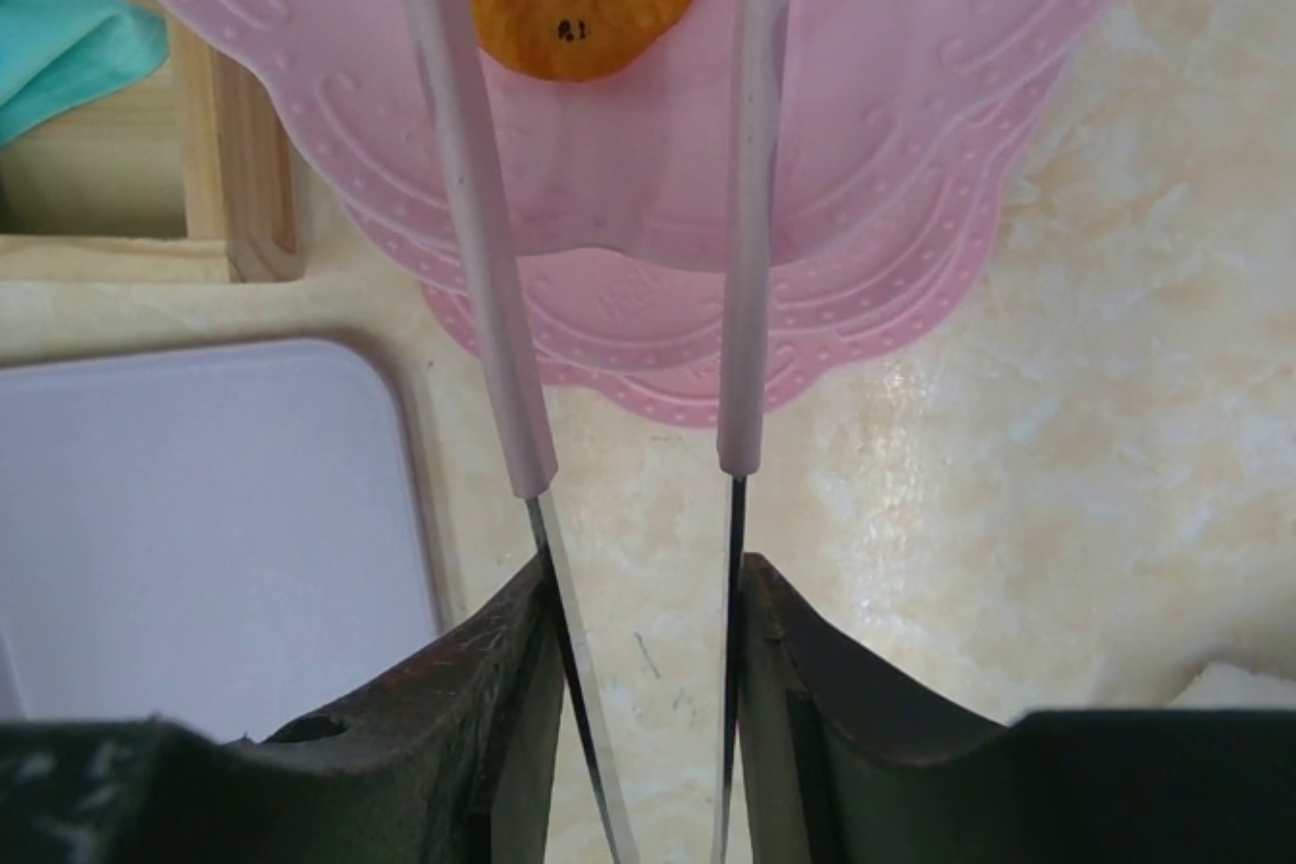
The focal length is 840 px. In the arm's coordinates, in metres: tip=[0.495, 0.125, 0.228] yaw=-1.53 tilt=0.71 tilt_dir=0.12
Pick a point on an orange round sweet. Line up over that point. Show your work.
Orange round sweet: pixel (565, 31)
Going straight down, the gripper lands at: (691, 427)
Error right in the image: about -0.014 m
Error up in the image: about 0.085 m
Image right, in the arm's axes = (cos(yaw), sin(yaw)) = (cos(-1.53), sin(-1.53)) = (0.041, -0.999)
Image up, in the arm's axes = (-sin(yaw), cos(yaw)) = (0.999, 0.041)
Move = error right * image right + error up * image up = -0.014 * (0.041, -0.999) + 0.085 * (0.999, 0.041) = (0.084, 0.017) m
New position = tip + move = (0.495, 0.125) + (0.084, 0.017) = (0.579, 0.142) m
Distance to move = sqrt(0.084^2 + 0.017^2) = 0.086 m
Lined up to begin with (within 0.02 m)? 0.086 >= 0.02, so no
